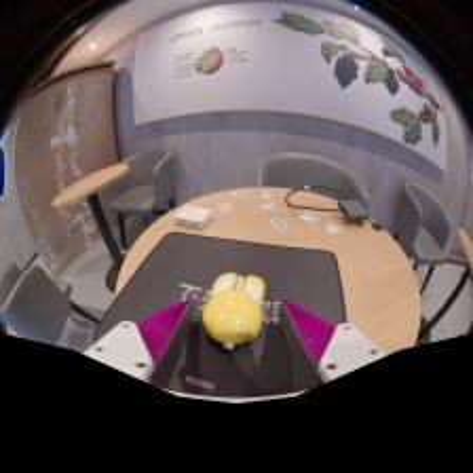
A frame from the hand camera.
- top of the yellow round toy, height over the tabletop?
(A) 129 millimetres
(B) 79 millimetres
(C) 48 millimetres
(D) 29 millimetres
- (C)
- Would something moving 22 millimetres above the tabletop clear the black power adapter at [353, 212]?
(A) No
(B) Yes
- (A)
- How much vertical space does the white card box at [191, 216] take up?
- 19 millimetres
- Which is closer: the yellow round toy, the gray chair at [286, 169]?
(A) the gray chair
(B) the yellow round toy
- (B)
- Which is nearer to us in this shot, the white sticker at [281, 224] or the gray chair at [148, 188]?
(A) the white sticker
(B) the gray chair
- (A)
